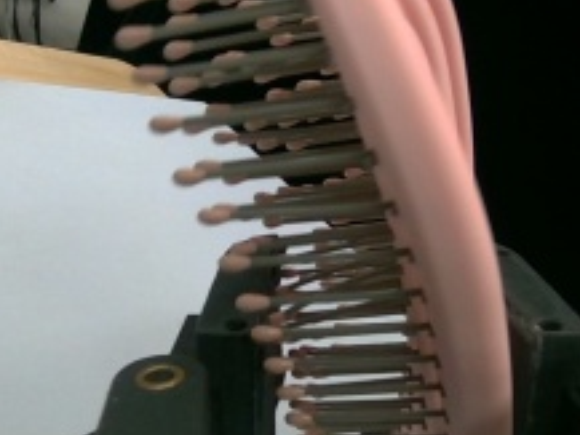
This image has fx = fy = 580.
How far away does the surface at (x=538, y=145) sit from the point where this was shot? Approximately 1001mm.
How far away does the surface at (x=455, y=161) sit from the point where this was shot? Approximately 60mm.
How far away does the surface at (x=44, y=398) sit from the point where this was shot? Approximately 223mm.
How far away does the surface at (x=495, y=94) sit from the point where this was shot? Approximately 1041mm.
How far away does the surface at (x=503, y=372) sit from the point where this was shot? Approximately 65mm.
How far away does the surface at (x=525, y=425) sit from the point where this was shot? Approximately 74mm.
